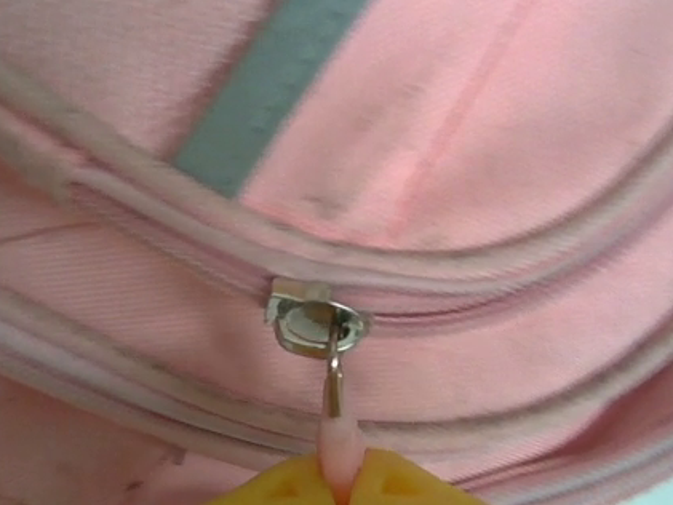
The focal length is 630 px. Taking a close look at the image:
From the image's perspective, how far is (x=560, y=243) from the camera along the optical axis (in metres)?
0.108

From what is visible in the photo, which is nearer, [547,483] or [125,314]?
[125,314]

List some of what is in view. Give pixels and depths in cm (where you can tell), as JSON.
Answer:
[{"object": "metal slider", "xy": [314, 318], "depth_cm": 10.0}, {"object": "backpack", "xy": [513, 112]}]

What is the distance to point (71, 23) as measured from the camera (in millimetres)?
83

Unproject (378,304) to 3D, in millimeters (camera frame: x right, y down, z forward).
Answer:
(7, 8, 103)

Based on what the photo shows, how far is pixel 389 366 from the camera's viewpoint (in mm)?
112

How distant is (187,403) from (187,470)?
0.092 ft

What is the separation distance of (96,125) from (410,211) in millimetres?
48

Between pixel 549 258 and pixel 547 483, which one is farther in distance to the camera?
pixel 547 483

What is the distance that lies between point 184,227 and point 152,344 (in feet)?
0.084

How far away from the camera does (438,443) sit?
0.117 metres

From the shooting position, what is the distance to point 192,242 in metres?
0.093

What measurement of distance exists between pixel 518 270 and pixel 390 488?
44 millimetres

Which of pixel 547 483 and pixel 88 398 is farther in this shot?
pixel 547 483

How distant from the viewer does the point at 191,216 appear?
88 millimetres

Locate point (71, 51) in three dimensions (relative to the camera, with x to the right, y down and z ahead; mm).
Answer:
(-36, -27, 84)

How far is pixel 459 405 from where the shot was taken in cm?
11.9

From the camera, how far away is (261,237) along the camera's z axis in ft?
0.299
